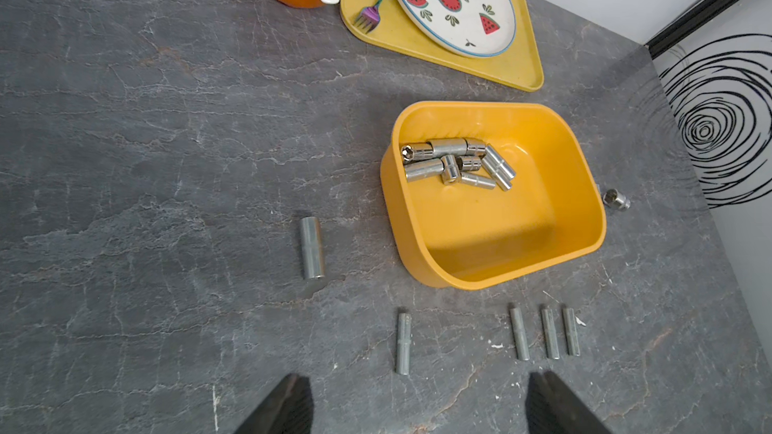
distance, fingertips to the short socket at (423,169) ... 0.268 m.
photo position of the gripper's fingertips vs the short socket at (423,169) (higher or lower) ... Lower.
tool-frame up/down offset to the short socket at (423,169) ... Down by 0.054 m.
